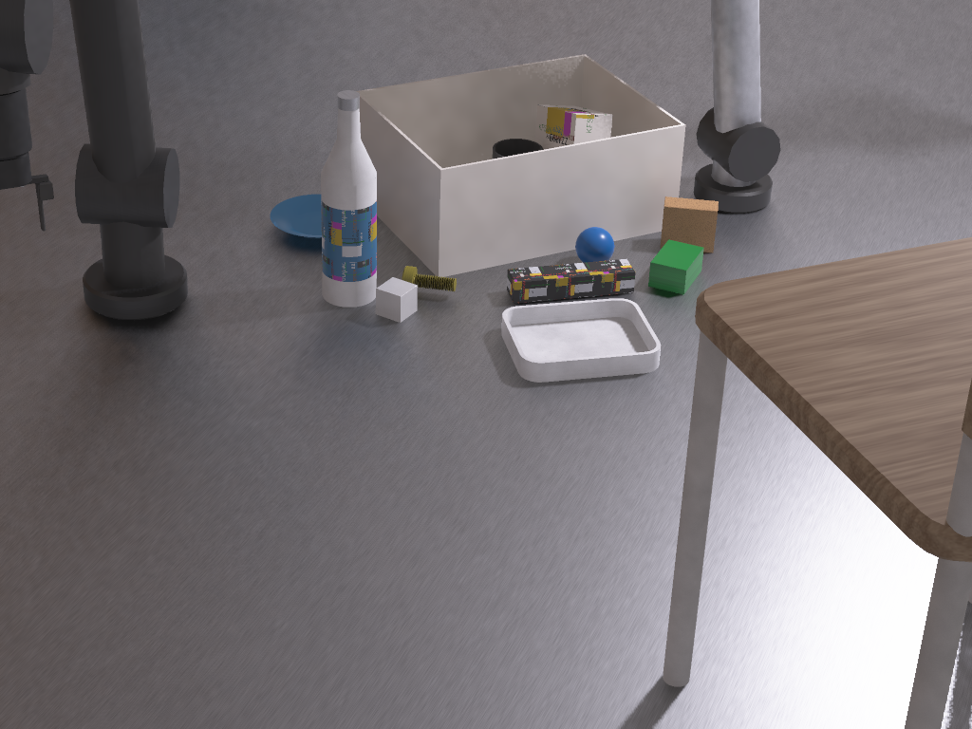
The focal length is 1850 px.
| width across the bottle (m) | 0.07 |
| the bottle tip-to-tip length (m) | 0.31 |
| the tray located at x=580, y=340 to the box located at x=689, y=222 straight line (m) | 0.33 |
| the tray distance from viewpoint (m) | 2.51 |
